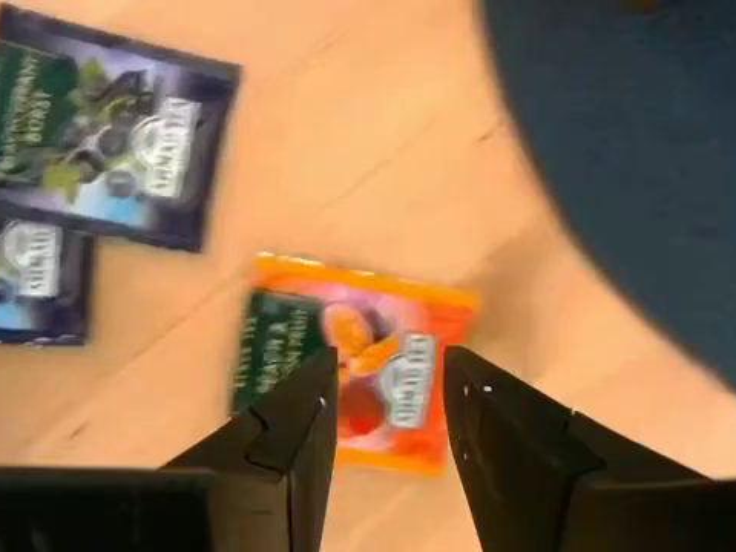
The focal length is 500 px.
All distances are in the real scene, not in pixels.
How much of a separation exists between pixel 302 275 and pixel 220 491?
5.08 inches

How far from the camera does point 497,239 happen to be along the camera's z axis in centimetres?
17.8

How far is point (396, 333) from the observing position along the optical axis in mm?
171

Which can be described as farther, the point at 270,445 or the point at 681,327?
the point at 681,327

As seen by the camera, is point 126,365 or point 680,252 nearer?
point 126,365

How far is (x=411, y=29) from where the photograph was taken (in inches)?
6.79

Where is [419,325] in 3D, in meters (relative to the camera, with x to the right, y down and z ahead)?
(0.017, 0.017, 0.172)

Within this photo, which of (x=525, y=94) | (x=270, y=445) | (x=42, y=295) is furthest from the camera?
(x=525, y=94)

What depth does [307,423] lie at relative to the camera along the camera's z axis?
0.072m

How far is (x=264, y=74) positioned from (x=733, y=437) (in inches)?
8.47

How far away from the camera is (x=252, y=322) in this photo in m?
0.163

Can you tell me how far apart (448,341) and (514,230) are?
45 mm

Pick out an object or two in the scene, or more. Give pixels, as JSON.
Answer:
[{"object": "tea sachet", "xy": [348, 359]}]

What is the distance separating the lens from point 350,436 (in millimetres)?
168

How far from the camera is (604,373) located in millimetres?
185

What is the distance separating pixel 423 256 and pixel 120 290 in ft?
0.339

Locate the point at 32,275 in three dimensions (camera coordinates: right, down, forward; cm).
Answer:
(-10.7, 0.0, 15.0)

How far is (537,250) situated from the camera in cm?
18.0
